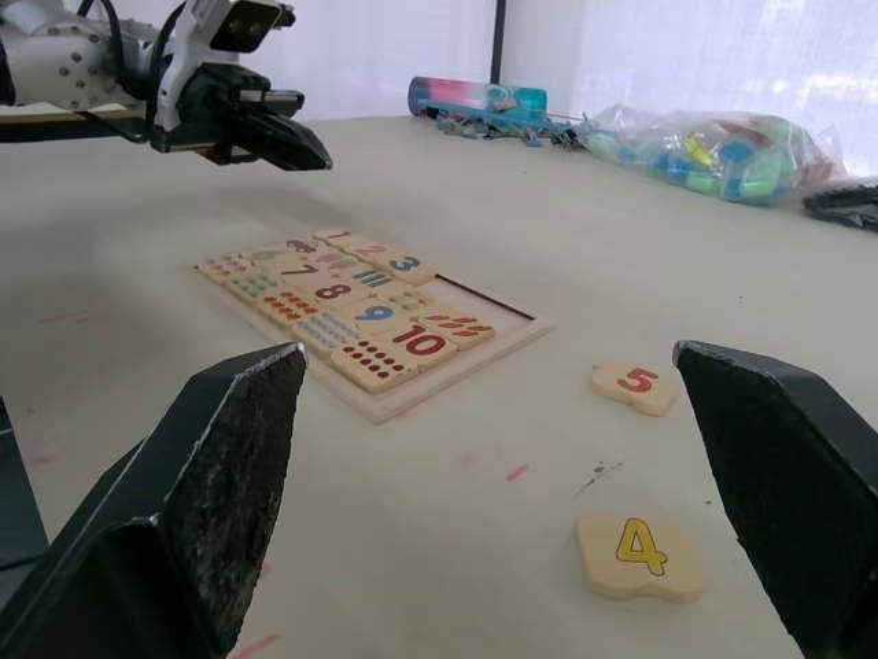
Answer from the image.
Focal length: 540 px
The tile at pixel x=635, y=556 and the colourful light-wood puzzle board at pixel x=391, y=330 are 15.7 cm apart.
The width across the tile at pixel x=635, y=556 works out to 3.7 cm.
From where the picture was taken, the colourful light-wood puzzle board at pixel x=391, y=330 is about 27.5 cm away.
